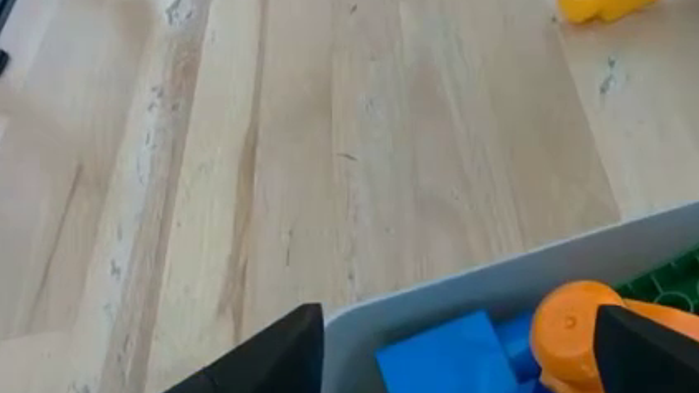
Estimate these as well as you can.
Tell me the distance from the viewpoint to pixel column 174, row 372. No need to be exact.
25 centimeters

Need depth of pixel column 91, row 83 from the camera. No need to be exact.
40 centimeters

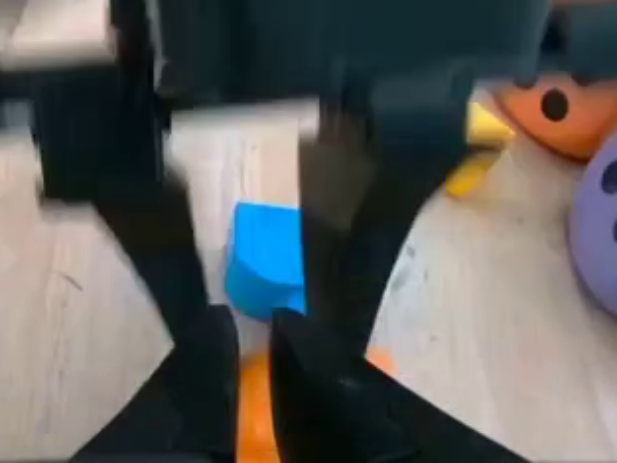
Tell me the distance from the viewpoint to pixel column 50, row 73. No need to be exact.
12 centimeters

Need depth of pixel column 606, row 162 from the camera. No need to be exact.
32 centimeters

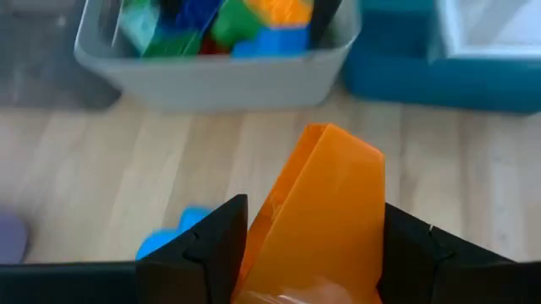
Tell me the distance from the viewpoint to pixel column 449, row 64. No need to be exact.
18 centimeters

Need depth of pixel column 296, row 131 from the camera. No need to be exact.
24 centimeters

